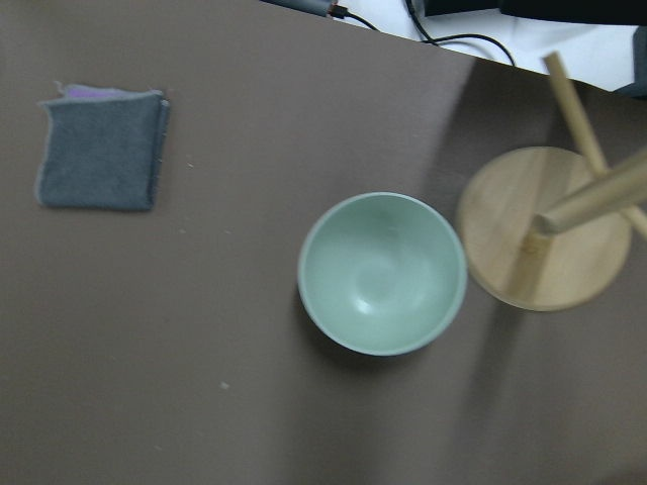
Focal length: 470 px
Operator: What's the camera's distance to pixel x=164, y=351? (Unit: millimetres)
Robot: Approximately 447 mm.
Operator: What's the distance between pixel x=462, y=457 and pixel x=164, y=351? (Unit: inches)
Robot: Approximately 11.3 in.
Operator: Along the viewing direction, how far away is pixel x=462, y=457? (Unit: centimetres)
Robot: Approximately 40.5 cm.
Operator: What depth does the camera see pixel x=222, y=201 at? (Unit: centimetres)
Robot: Approximately 46.5 cm.
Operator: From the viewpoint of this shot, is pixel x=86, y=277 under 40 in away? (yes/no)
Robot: Yes.
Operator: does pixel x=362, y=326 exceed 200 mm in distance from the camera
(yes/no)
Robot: Yes.
